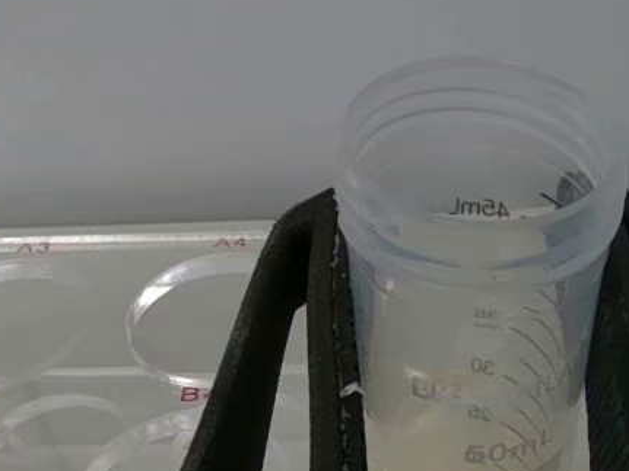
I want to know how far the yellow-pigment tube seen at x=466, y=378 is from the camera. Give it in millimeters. 126
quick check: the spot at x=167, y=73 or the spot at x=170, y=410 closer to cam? spot at x=170, y=410
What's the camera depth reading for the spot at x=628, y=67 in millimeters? 273
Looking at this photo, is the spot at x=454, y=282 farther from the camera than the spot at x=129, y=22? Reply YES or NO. NO
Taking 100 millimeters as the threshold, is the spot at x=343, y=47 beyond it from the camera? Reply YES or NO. YES
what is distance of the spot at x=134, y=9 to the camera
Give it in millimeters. 270
